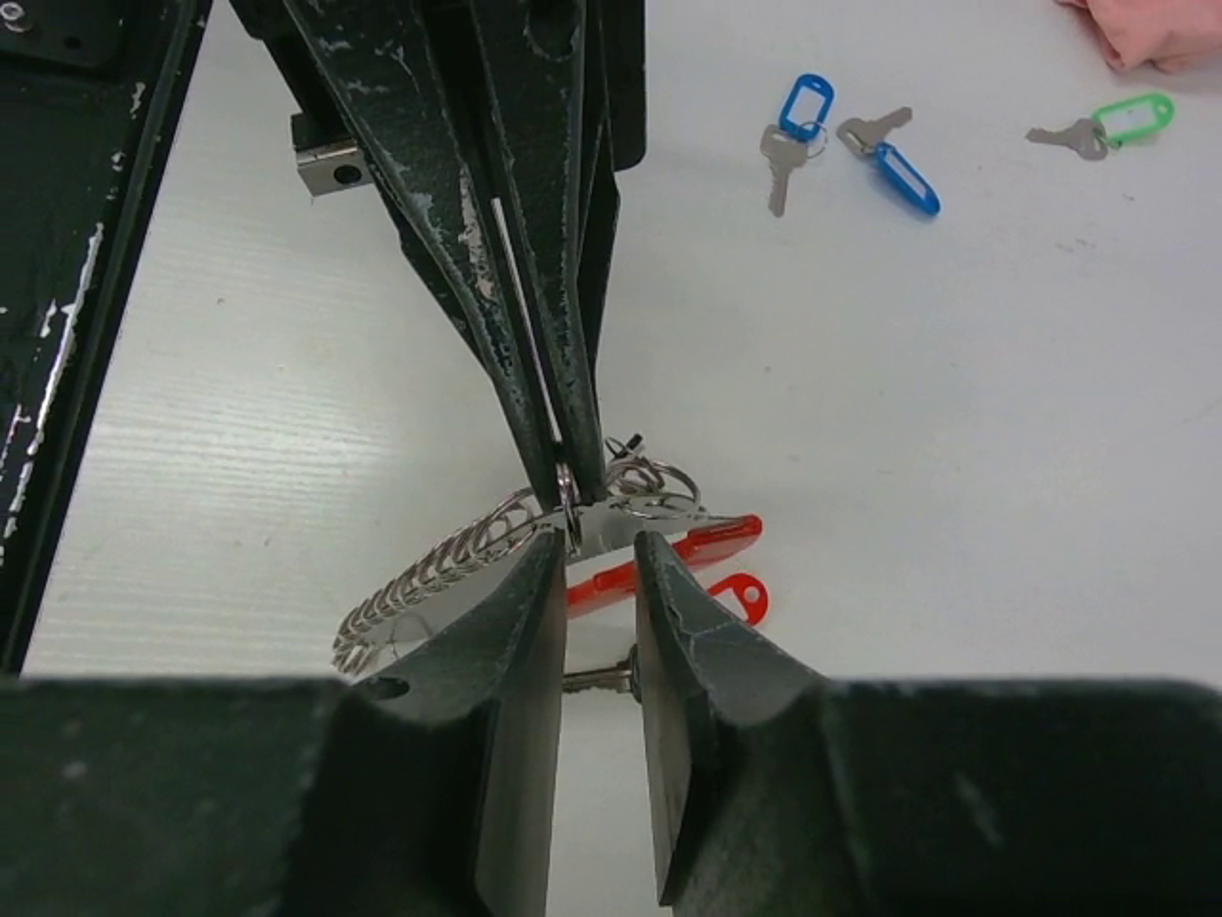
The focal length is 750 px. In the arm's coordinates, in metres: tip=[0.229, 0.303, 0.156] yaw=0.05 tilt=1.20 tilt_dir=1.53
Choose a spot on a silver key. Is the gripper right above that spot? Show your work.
Silver key: at (1083, 138)
Spot straight below the gripper: (601, 545)
Offset right in the image ≈ 0.320 m
Offset up in the image ≈ 0.277 m
Image right, in the arm's axes = (cos(yaw), sin(yaw)) = (cos(0.05), sin(0.05)) = (0.999, 0.050)
Image up, in the arm's axes = (-sin(yaw), cos(yaw)) = (-0.050, 0.999)
Move = offset right × image right + offset up × image up = 0.320 × (0.999, 0.050) + 0.277 × (-0.050, 0.999) = (0.306, 0.293) m
Goal = tip + move = (0.229, 0.303) + (0.306, 0.293) = (0.535, 0.596) m
Length of the move = √(0.306² + 0.293²) = 0.424 m
Lined up (within 0.02 m)? 0.424 ≥ 0.02, so no
